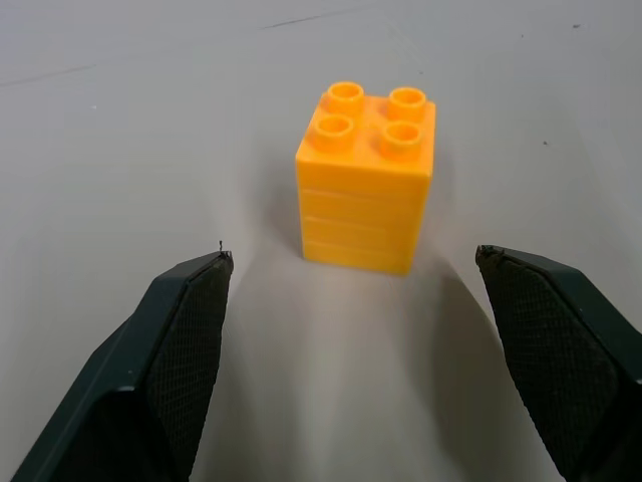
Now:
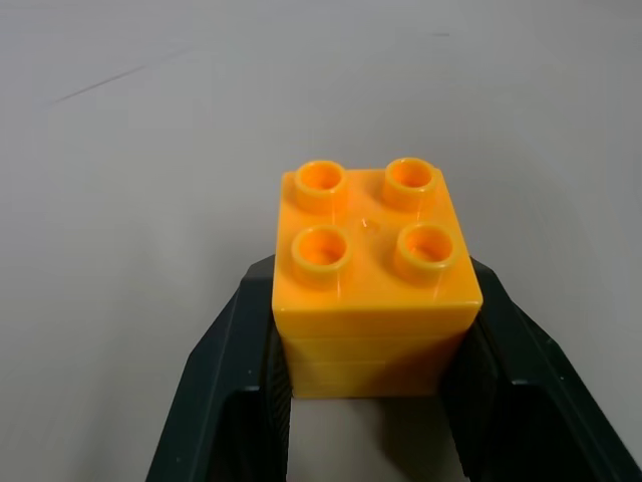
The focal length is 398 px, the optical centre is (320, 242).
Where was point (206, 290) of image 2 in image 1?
hidden
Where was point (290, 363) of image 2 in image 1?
on the gripper
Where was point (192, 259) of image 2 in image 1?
hidden
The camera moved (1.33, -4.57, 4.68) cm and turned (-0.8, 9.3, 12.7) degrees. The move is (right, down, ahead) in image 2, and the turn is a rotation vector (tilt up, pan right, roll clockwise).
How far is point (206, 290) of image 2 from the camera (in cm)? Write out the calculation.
In image 1: hidden, so can't triangulate
Depth by eye ≈ 10.6 cm
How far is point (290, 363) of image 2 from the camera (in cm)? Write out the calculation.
In image 1: it moves with the camera, so can't triangulate
Depth by eye ≈ 7.3 cm
